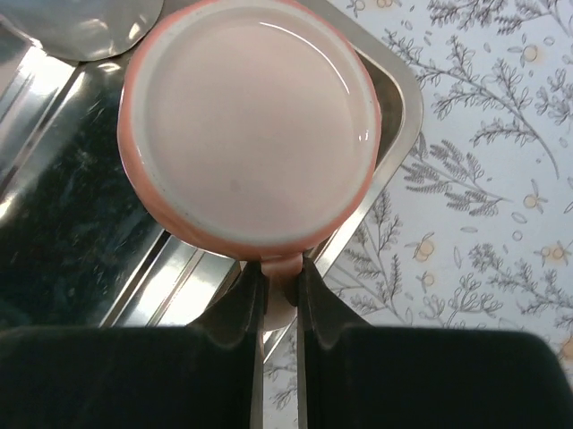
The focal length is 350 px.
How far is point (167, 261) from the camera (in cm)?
20.0
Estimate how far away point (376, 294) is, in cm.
21.6
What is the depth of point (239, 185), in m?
0.10
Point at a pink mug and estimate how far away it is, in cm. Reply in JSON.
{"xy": [249, 124], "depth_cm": 10.2}
